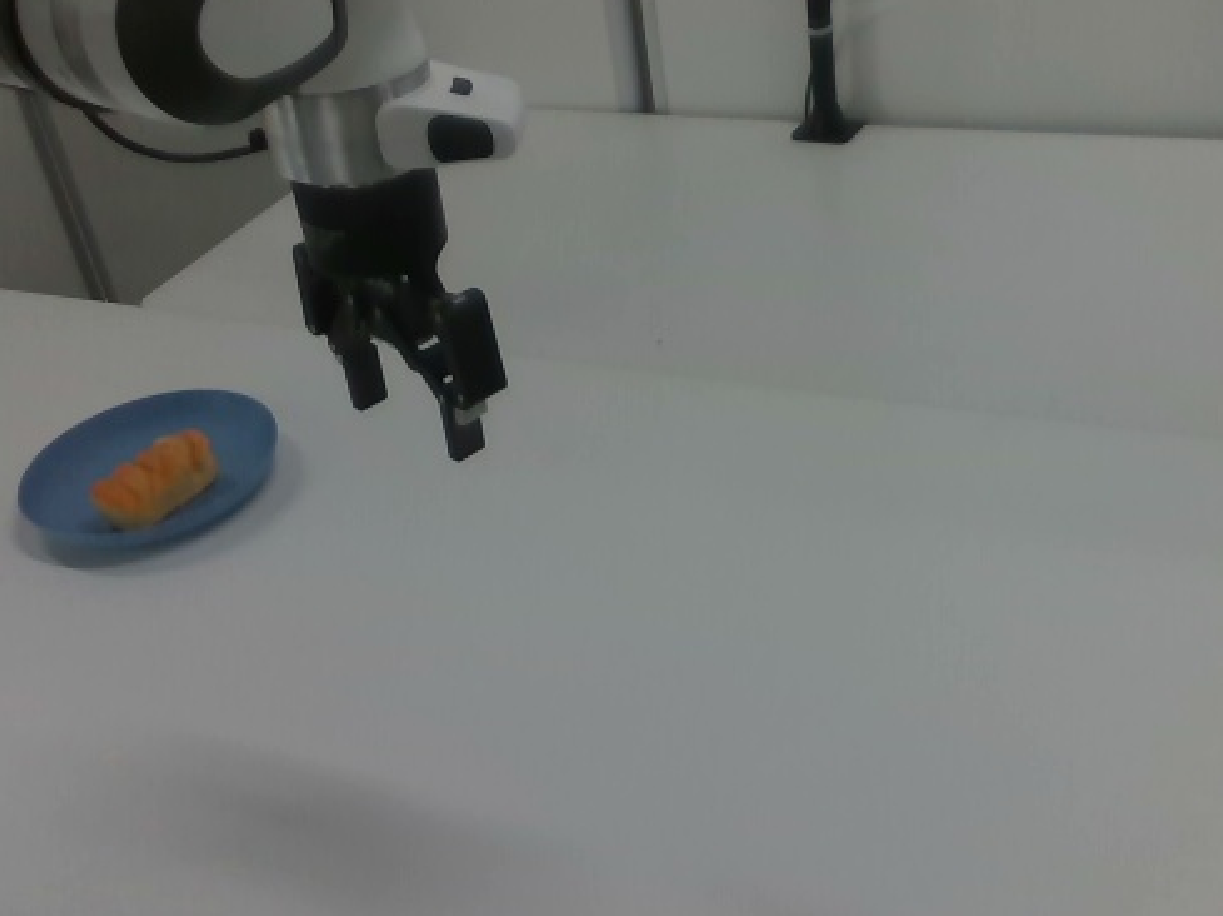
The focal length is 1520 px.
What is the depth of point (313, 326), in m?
0.89
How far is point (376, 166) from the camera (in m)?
0.75
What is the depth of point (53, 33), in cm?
65.4
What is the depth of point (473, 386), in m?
0.81
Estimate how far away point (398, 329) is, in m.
0.81
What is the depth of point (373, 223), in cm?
77.2
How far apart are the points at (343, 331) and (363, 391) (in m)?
0.06
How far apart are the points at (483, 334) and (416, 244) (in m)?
0.06
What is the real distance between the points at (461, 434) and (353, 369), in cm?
9.6
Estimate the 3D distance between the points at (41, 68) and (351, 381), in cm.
26.6
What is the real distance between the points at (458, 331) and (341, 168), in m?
0.10
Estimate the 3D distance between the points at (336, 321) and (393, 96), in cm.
16.2
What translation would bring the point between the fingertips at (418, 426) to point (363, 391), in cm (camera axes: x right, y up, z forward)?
-3.6, 2.1, 1.8
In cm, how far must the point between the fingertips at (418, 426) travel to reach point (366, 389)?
4.5
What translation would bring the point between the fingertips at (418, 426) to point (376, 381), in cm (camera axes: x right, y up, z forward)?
-2.9, 2.7, 2.3
